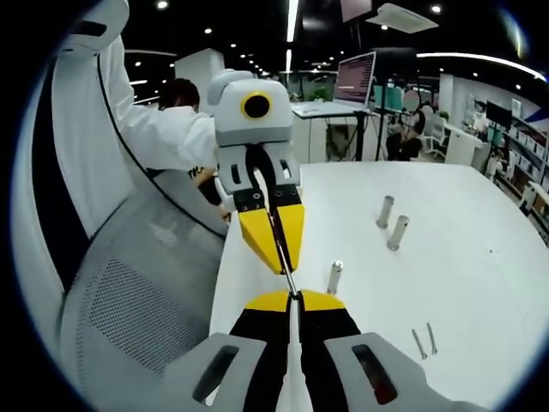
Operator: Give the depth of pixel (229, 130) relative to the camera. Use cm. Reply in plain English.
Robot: From where the picture was taken, pixel (229, 130) is about 14.9cm away.
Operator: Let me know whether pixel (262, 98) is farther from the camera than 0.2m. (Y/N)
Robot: N
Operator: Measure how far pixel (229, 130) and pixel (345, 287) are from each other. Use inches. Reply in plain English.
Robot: The real-world distance between pixel (229, 130) and pixel (345, 287) is approximately 9.7in.
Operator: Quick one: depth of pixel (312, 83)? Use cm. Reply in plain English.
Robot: In this image, the depth of pixel (312, 83) is roughly 402.9cm.
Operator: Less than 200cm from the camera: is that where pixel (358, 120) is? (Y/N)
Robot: Y
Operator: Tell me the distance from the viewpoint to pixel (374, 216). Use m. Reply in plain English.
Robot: The estimated depth of pixel (374, 216) from the camera is 0.356m.
